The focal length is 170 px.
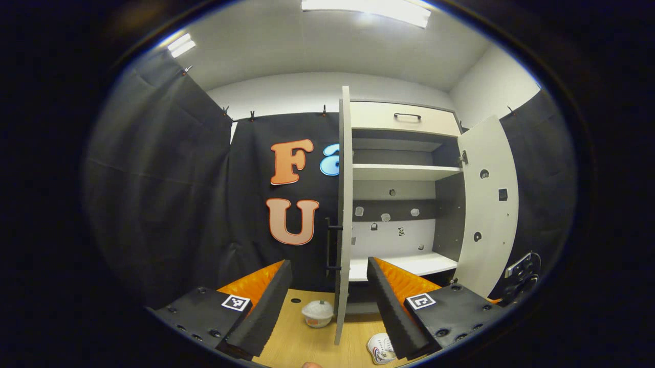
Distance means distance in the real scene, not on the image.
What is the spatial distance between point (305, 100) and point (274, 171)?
4.619 feet

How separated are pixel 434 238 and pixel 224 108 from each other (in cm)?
188.3

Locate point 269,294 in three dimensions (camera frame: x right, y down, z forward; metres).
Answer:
(-0.039, 0.083, 0.084)

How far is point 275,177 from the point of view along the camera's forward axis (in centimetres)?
105.8

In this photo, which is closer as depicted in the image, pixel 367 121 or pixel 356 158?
pixel 367 121

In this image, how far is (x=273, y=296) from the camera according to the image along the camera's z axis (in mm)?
87

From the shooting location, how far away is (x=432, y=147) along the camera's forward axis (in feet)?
2.451

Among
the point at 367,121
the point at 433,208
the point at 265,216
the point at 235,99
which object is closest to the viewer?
the point at 367,121

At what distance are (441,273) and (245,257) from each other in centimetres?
118.5

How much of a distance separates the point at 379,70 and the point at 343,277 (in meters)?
2.916

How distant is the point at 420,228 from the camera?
79.7 centimetres

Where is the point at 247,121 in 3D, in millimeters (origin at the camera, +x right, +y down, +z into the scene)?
(-690, -640, 1195)

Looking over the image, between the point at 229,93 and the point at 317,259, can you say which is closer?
the point at 317,259

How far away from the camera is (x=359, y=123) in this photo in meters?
0.612

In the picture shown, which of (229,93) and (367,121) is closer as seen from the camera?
(367,121)

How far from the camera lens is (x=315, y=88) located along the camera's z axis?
191.3cm

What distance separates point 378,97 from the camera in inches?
74.13

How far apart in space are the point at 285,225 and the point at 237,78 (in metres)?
3.055

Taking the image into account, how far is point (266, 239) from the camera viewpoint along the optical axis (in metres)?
0.995

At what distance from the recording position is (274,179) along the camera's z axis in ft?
3.466

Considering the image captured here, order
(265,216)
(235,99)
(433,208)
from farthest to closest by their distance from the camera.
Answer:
(235,99)
(265,216)
(433,208)

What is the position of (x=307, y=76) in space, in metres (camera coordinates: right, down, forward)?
(-0.299, -1.928, 1.977)

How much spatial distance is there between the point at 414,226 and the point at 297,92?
7.370 ft
